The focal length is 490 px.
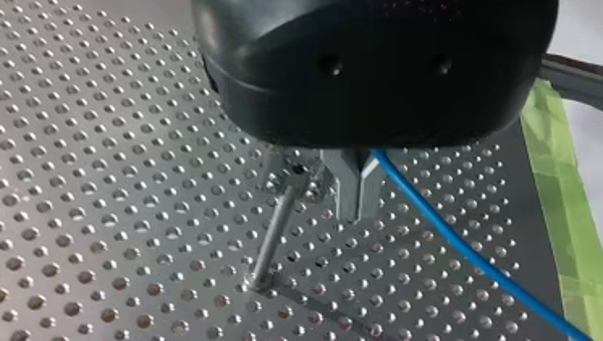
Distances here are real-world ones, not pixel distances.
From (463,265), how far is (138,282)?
0.23m

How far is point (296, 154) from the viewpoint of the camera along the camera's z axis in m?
0.39

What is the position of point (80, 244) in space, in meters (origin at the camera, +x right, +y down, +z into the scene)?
(-0.135, 0.046, 0.306)

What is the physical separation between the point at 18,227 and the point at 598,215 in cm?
44.4

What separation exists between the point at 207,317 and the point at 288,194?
11.1cm

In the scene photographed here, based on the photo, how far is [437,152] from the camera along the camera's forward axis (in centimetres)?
42.0

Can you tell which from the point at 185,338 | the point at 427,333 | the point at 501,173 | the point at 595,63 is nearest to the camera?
the point at 185,338

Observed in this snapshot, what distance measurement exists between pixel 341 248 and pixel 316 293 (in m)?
0.04

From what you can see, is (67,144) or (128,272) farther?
(67,144)

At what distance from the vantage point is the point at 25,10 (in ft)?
1.34

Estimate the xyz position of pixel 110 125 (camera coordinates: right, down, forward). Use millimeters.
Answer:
(-138, -33, 363)

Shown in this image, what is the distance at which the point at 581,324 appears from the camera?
1.145 feet

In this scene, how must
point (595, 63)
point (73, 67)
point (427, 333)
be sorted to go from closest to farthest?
point (427, 333)
point (73, 67)
point (595, 63)

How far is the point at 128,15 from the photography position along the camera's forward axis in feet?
1.42

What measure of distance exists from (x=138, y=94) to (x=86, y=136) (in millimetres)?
53

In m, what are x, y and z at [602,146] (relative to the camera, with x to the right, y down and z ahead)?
(0.293, -0.024, 0.471)

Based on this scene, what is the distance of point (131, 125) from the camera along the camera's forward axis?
36.7 cm

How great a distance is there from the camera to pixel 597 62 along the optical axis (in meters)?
0.56

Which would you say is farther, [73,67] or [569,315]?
[73,67]

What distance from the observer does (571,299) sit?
360 mm

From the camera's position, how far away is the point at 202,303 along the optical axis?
300 millimetres

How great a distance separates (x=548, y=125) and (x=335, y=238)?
26.5 centimetres
